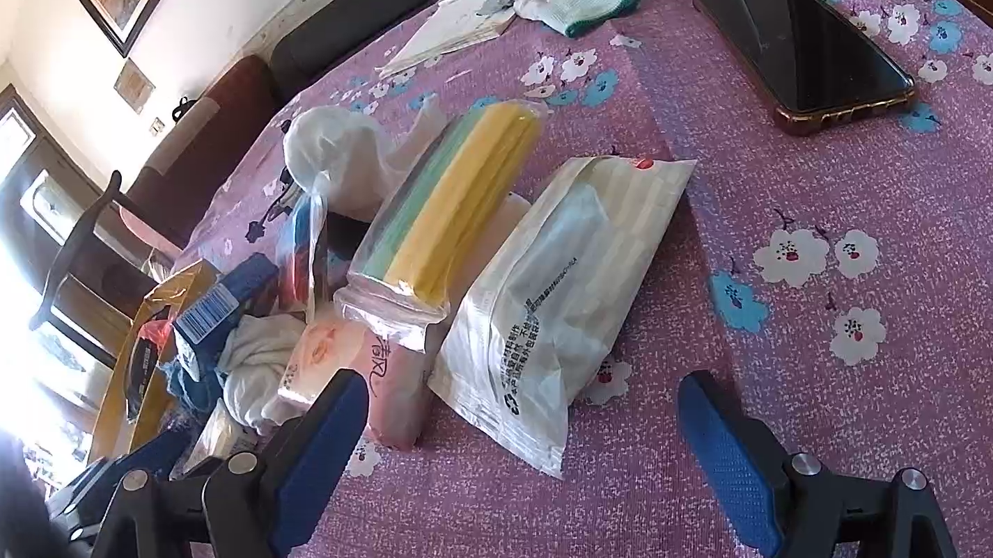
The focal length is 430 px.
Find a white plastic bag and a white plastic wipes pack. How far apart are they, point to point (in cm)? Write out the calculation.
White plastic bag: pixel (341, 153), depth ~ 17.7 cm
White plastic wipes pack: pixel (535, 326), depth ~ 11.1 cm
Offset in the image plane ~ 10.6 cm
Depth offset = 17.7 - 11.1 = 6.6 cm
Distance = sqrt(offset in the image plane**2 + depth offset**2) = sqrt(10.6**2 + 6.6**2) = 12.5 cm
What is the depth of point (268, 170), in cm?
49.8
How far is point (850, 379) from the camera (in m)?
0.092
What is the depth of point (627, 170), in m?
0.146
